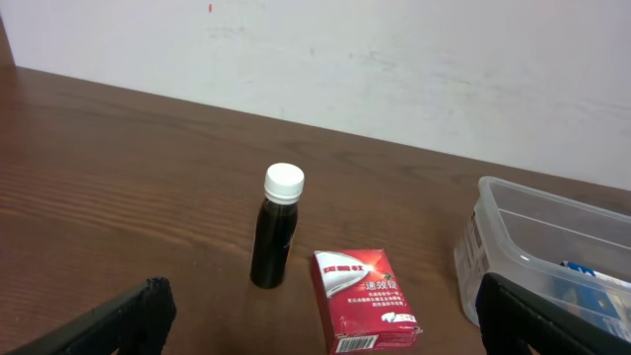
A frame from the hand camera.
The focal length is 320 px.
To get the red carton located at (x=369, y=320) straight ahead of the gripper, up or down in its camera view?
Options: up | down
down

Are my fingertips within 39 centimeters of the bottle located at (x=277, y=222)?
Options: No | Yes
Yes

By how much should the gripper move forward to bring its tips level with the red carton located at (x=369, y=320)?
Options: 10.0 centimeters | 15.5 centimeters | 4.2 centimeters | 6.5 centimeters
10.0 centimeters

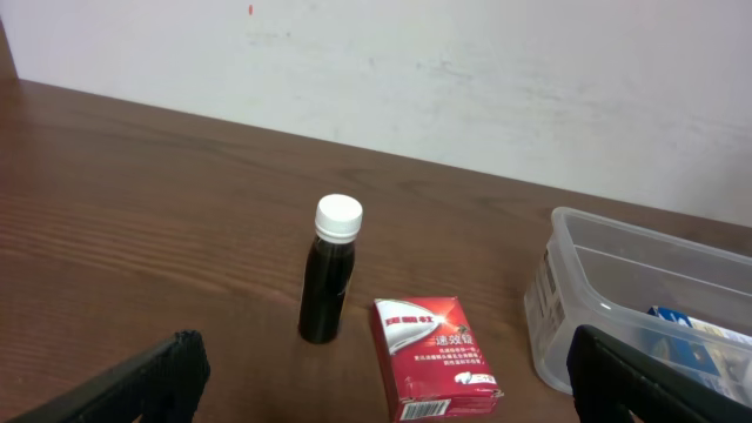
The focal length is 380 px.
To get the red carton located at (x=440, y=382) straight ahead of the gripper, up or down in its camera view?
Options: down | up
down

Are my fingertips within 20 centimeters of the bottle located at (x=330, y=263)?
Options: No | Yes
Yes

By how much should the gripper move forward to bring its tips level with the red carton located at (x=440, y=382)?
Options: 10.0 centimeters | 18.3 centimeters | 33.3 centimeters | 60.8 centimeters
10.0 centimeters

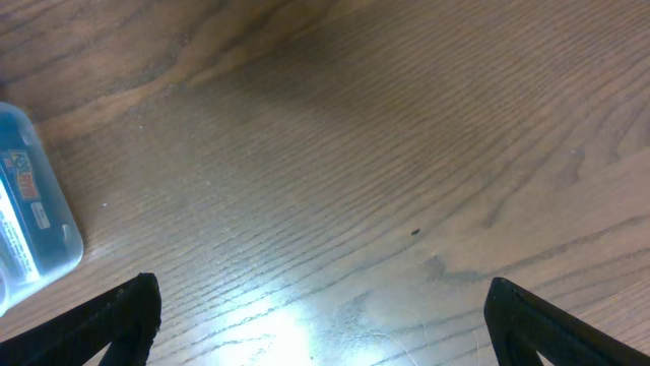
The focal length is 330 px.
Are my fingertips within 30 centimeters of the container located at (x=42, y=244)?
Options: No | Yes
Yes

